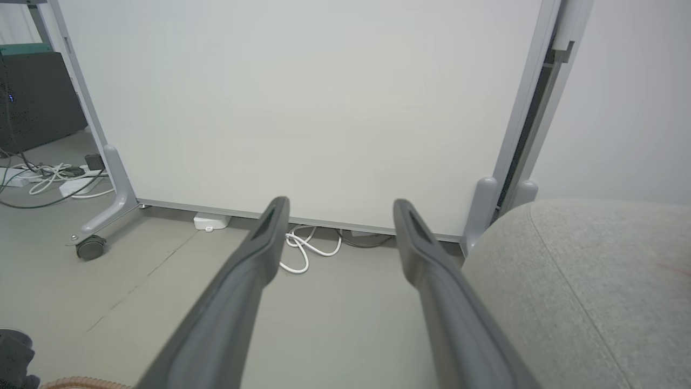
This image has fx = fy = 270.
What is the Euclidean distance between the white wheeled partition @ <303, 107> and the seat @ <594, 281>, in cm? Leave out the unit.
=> 51
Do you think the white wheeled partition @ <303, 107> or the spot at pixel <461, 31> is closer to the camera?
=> spot at pixel <461, 31>
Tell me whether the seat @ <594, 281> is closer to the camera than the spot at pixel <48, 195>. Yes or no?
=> Yes
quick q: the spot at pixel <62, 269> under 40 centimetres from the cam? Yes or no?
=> No
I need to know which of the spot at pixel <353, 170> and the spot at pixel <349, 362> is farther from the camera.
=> spot at pixel <353, 170>
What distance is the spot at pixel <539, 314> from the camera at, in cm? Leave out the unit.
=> 19
